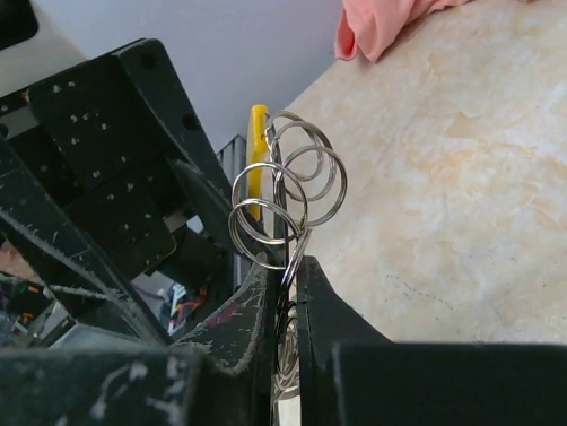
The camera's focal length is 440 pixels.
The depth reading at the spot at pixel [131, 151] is 0.21 metres.
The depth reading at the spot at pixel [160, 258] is 0.23 metres.
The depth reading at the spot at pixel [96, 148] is 0.20 metres.
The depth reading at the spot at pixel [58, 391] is 0.03 metres.
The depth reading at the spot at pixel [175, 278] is 0.52 metres.
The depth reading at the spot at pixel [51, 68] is 0.19 metres.
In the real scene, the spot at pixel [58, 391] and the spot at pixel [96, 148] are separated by 0.19 metres, point to point.
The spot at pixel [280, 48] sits 0.69 metres from the camera.
